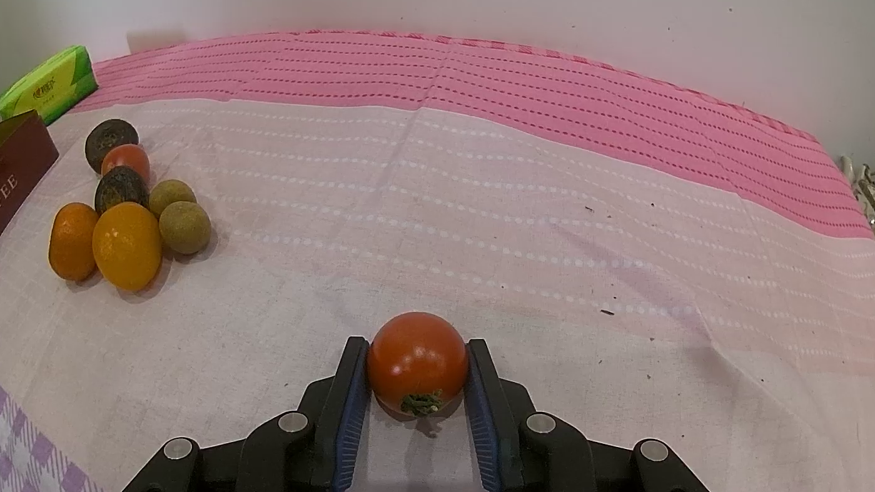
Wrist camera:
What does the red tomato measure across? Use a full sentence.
The true width of the red tomato is 2.9 cm.

